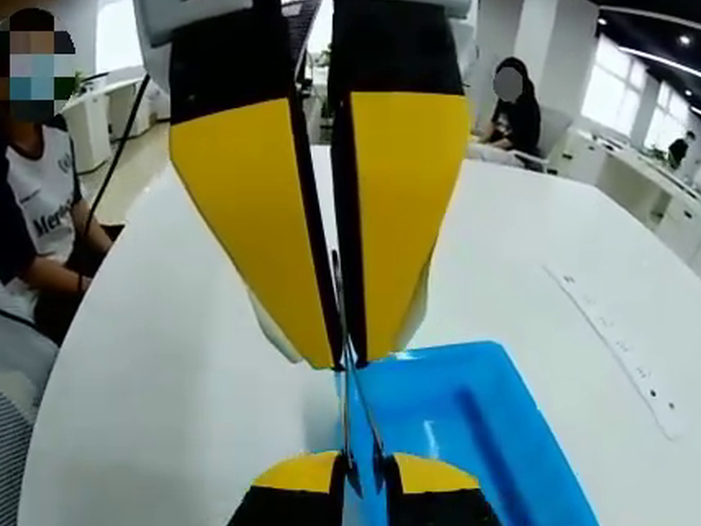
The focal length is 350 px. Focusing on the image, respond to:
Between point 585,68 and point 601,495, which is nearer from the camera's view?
point 601,495

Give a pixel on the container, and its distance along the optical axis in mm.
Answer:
(498, 441), 207 mm

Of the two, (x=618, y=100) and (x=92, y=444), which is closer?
(x=92, y=444)

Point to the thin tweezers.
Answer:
(348, 412)

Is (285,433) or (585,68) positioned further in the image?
(585,68)

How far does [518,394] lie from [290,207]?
0.688 ft

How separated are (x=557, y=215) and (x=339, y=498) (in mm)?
688

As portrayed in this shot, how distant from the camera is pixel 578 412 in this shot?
23.7 cm

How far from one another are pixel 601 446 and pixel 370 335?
0.952 feet

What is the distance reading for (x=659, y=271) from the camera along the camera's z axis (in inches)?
19.65

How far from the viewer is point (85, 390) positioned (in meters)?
0.20

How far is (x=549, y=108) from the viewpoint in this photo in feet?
6.23

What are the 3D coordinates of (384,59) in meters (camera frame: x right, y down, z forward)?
(0.005, -0.036, 0.053)

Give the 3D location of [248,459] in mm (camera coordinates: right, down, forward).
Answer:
(-68, 124, 190)

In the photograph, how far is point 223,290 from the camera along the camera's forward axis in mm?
322

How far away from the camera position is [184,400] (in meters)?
0.22

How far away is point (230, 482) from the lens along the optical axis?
0.574 feet

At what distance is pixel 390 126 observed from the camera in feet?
0.18

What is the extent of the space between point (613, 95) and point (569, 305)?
5152 mm
